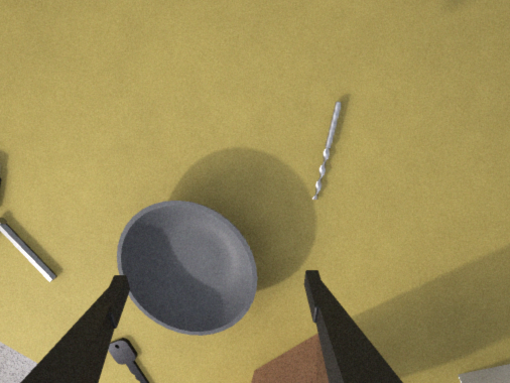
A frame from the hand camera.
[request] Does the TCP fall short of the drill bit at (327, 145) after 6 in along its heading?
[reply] no
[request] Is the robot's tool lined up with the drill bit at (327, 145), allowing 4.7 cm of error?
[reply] no
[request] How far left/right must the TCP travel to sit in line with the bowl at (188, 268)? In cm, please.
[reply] left: 2.6 cm
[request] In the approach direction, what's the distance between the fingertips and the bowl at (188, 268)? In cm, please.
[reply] 7.6 cm
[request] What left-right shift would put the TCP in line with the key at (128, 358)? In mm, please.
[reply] left: 82 mm
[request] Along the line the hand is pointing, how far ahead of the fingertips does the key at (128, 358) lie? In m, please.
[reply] 0.066 m
